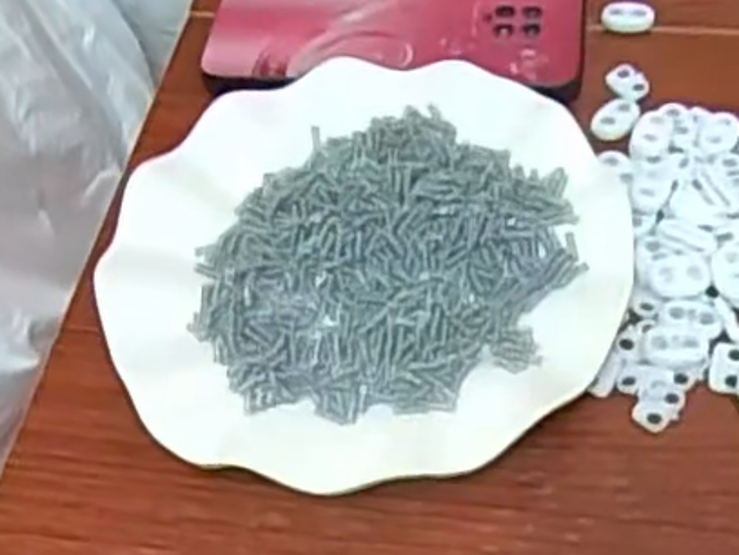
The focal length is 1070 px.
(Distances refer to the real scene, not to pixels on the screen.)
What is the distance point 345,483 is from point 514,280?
97 mm

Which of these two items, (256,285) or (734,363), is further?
(256,285)

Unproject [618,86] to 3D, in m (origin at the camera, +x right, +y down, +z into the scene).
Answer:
(0.104, -0.080, 0.446)

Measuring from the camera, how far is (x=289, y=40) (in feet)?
1.551

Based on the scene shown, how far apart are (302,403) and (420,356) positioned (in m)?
0.044

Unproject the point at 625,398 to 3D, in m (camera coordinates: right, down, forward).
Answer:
(0.087, 0.041, 0.360)

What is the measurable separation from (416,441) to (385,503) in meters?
0.023

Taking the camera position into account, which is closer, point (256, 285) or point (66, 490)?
point (66, 490)

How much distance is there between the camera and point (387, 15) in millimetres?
476

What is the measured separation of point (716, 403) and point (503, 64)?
17.3 cm

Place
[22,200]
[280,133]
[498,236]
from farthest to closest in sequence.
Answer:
1. [22,200]
2. [280,133]
3. [498,236]

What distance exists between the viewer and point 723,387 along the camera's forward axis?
35.6cm

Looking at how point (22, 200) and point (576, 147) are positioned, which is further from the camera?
point (22, 200)

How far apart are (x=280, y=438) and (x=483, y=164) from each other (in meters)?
0.134

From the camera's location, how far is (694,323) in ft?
1.209

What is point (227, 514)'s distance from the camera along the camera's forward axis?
1.156 ft

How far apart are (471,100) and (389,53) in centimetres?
5.2

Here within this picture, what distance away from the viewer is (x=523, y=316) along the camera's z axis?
371 millimetres

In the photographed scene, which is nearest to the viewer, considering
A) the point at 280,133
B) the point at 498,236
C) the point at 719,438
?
the point at 719,438

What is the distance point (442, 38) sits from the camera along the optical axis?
18.21 inches

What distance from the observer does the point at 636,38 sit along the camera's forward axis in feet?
1.535

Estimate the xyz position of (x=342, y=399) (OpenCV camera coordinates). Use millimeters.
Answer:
(-9, 41, 362)

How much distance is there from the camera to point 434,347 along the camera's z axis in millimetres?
370
